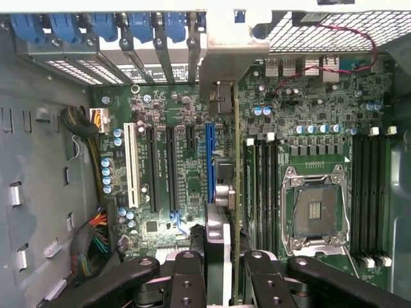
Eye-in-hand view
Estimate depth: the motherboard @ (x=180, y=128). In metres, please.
0.265 m
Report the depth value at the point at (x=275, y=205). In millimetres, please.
278 mm
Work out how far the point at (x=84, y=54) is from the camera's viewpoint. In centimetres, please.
15.2 cm
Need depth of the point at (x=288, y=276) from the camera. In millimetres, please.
99 mm
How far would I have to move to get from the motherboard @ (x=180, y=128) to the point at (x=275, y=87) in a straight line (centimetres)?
11.0 cm
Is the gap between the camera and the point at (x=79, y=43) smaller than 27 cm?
yes
